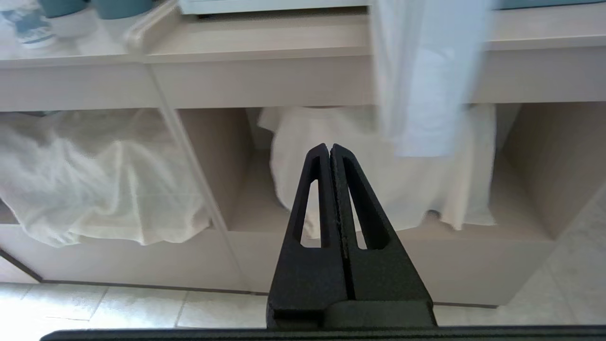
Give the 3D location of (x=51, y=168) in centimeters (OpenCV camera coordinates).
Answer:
(-70.6, -0.5, 86.4)

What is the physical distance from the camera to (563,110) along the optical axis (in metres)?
0.712

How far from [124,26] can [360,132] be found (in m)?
0.517

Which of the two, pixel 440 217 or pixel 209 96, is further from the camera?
pixel 440 217

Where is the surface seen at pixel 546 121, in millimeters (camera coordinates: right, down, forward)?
(613, -124, 765)

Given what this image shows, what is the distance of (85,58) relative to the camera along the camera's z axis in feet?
1.641

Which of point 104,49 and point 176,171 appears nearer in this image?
point 104,49

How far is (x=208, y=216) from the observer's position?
844 mm

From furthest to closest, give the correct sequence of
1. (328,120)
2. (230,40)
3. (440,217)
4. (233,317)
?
(233,317), (440,217), (328,120), (230,40)

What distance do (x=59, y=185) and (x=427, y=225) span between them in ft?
3.390

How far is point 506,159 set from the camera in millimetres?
927

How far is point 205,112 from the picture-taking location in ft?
2.251

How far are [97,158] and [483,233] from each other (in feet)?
3.347

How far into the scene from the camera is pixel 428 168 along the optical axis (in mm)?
708

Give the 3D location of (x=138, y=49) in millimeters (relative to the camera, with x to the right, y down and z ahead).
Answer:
(-255, -188, 476)

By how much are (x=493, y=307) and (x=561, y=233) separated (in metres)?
0.440

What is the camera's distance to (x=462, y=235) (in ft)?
2.522

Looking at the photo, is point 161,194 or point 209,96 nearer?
point 209,96

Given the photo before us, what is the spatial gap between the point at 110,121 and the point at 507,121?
3.791ft

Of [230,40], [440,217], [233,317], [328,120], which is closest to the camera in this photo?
[230,40]

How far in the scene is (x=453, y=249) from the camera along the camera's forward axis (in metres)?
0.792

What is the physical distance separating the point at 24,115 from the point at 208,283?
30.69 inches

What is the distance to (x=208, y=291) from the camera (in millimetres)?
1126
